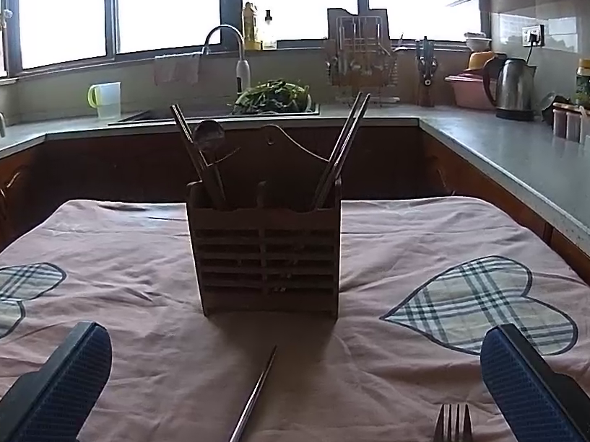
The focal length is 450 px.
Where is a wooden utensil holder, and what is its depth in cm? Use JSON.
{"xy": [257, 259], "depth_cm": 42.4}
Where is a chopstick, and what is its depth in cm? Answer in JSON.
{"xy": [245, 415], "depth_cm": 29.8}
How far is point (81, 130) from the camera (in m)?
1.535
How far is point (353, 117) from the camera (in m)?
0.439
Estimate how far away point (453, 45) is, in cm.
195.9
